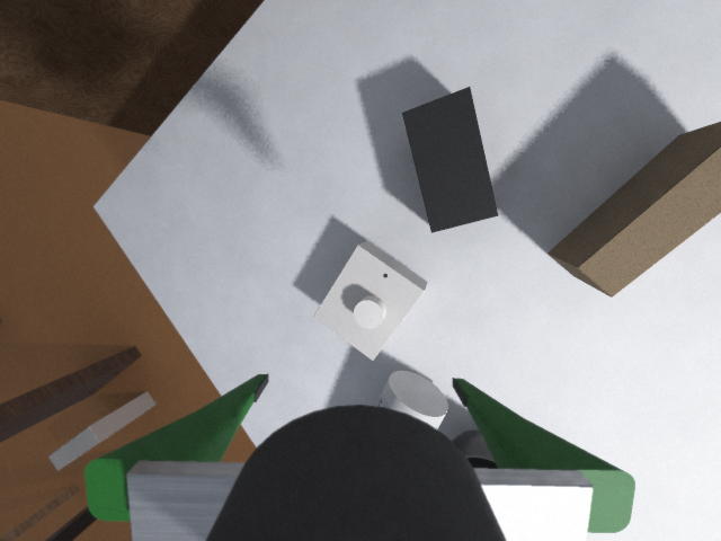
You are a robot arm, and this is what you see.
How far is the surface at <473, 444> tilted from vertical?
6 degrees
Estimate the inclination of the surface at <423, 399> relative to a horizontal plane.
90 degrees
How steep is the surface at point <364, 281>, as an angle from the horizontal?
0 degrees
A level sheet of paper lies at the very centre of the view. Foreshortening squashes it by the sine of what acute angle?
71 degrees
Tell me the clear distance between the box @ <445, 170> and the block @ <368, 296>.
2in
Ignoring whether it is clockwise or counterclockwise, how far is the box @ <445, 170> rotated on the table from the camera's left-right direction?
74 degrees
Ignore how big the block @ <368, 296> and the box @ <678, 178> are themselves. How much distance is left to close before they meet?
5in
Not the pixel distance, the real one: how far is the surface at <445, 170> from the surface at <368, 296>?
5in
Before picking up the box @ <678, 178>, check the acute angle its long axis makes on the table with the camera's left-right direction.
50 degrees
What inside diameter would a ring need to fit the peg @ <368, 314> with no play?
1in
